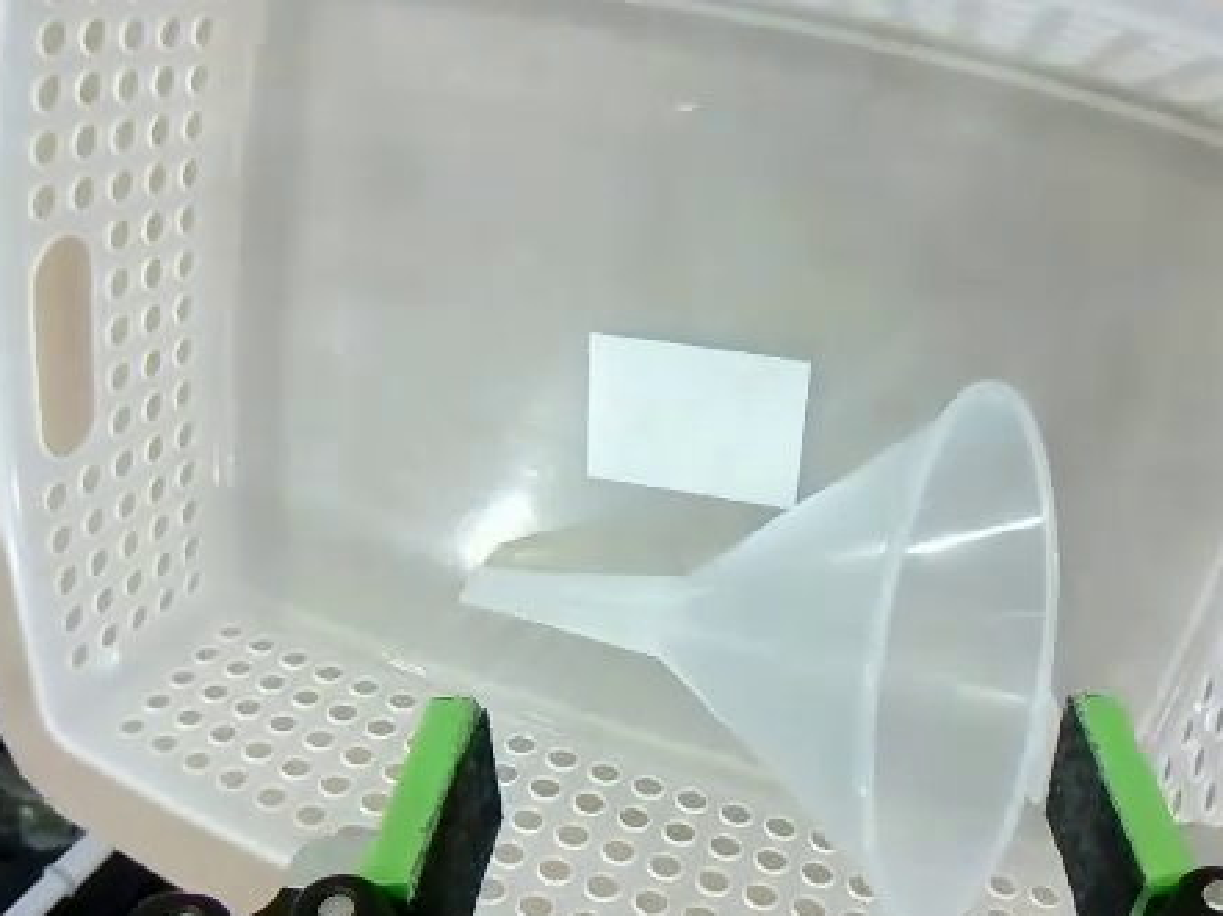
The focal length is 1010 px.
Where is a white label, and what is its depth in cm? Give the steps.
Pixel: (684, 416)
Endpoints: (590, 408), (801, 435)
Apparent span = √((801 - 590)² + (435 - 408)²) = 213 px
Actual span ≈ 5.0 cm
Distance from the camera = focal length × actual span / apparent span = 1010 × 5.0 / 213 = 23.7 cm
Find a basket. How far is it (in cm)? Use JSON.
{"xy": [358, 131], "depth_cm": 22.1}
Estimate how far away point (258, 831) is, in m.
0.211
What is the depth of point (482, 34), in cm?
20.7
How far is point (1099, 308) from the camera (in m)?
0.199
